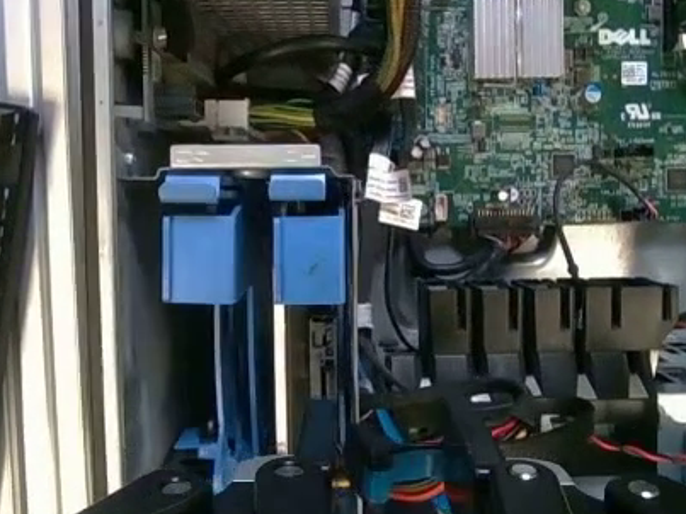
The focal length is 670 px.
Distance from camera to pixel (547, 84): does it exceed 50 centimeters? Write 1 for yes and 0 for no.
0
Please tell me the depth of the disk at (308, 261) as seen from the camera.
Looks like 19.9 centimeters.
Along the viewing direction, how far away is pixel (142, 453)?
Maybe 21.7 centimeters.
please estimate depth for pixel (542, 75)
About 32.0 centimeters.
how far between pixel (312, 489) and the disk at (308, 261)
Roughly 10.4 centimeters in a straight line.
